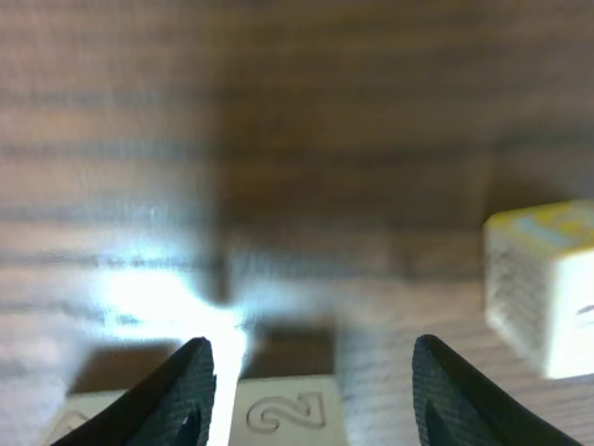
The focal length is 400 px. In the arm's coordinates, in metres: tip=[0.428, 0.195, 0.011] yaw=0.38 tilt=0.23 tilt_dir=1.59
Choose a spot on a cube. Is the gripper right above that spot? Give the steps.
Cube: at (585, 260)
Where the gripper would land: (302, 328)
Offset right in the image ≈ 0.057 m
Offset up in the image ≈ 0.029 m
Image right, in the arm's axes = (cos(yaw), sin(yaw)) = (cos(0.38), sin(0.38)) = (0.929, 0.371)
Image up, in the arm's axes = (-sin(yaw), cos(yaw)) = (-0.371, 0.929)
Move = offset right × image right + offset up × image up = 0.057 × (0.929, 0.371) + 0.029 × (-0.371, 0.929) = (0.042, 0.048) m
New position = tip + move = (0.428, 0.195) + (0.042, 0.048) = (0.470, 0.243) m
Length of the move = √(0.042² + 0.048²) = 0.064 m
Lined up (within 0.02 m)? 0.064 ≥ 0.02, so no
